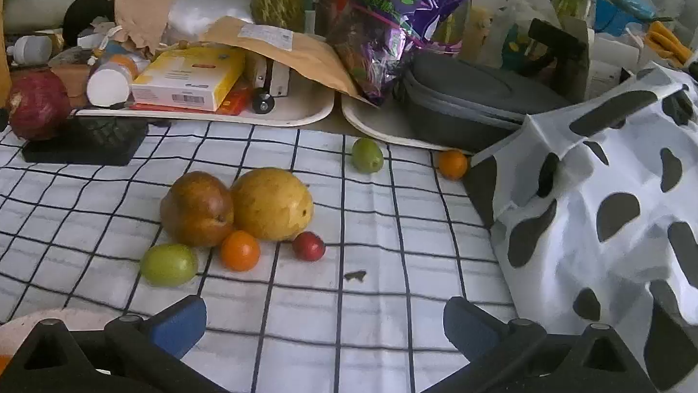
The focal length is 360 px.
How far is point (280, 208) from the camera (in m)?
0.231
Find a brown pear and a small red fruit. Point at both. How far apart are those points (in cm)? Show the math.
Brown pear: at (198, 209), depth ≈ 21.2 cm
Small red fruit: at (309, 246), depth ≈ 24.4 cm
Gap across the image ≈ 7.1 cm
Depth gap = 24.4 - 21.2 = 3.2 cm
Total distance = √(gap across the image² + depth gap²) = √(7.1² + 3.2²) = 7.8 cm
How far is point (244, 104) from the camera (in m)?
0.385
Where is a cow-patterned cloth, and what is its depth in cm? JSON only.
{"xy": [621, 213], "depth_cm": 22.1}
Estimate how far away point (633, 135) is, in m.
0.238
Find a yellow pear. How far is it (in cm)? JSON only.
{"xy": [273, 204], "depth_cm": 23.1}
